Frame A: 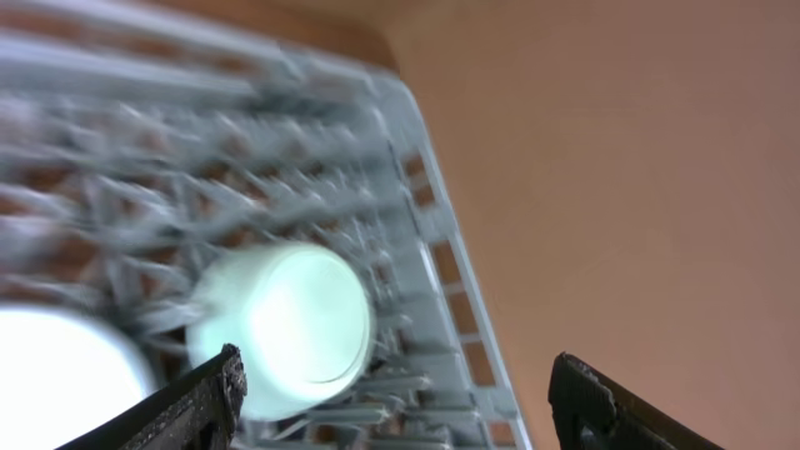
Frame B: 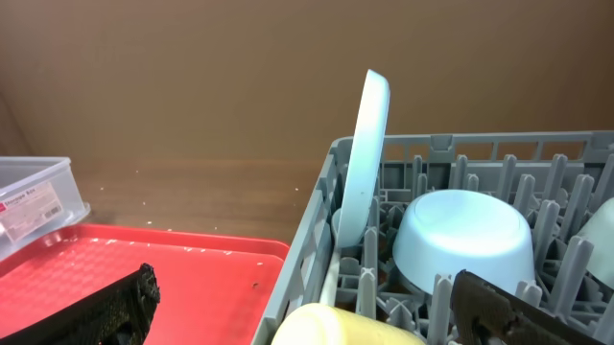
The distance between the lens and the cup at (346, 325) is 16.0 cm.
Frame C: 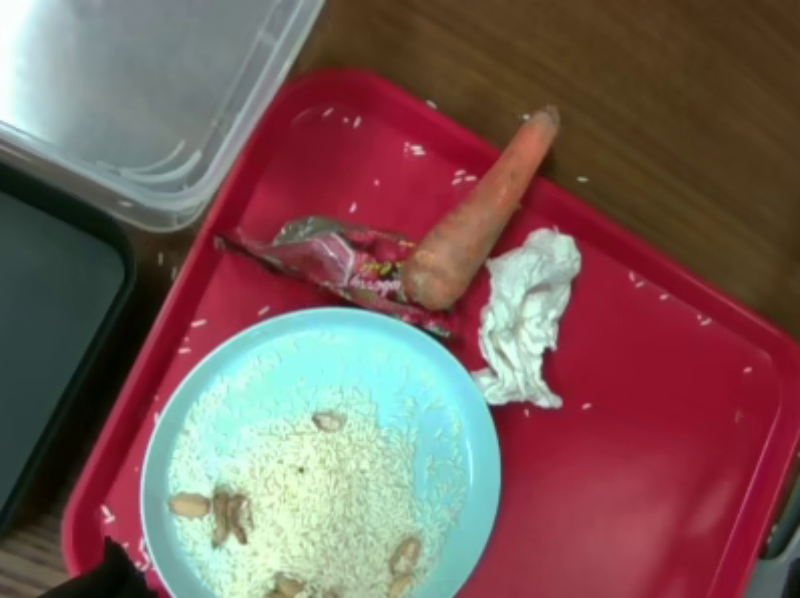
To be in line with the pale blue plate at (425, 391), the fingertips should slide 2.3 cm left.
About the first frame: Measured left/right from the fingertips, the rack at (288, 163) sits 10.2 cm left.
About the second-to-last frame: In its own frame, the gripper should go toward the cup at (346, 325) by 2.2 cm right and 6.7 cm down.
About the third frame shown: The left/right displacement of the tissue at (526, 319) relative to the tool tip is 3.2 cm right.
